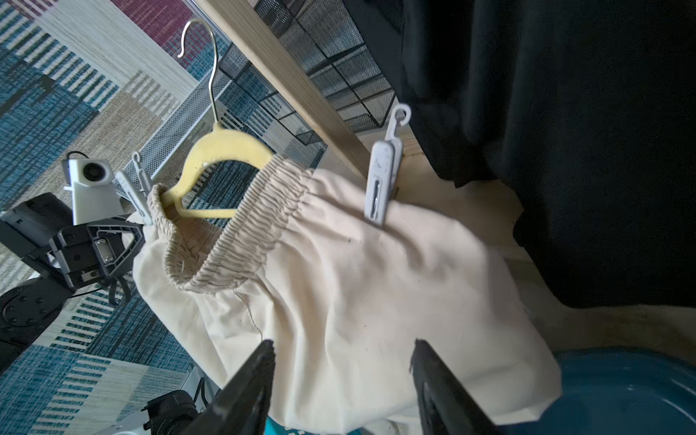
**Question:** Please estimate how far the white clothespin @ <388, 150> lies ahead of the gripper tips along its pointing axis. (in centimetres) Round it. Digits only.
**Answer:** 8

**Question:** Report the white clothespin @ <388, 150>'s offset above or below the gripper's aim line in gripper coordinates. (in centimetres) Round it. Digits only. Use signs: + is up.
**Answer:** 6

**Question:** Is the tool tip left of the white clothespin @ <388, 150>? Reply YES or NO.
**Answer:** YES

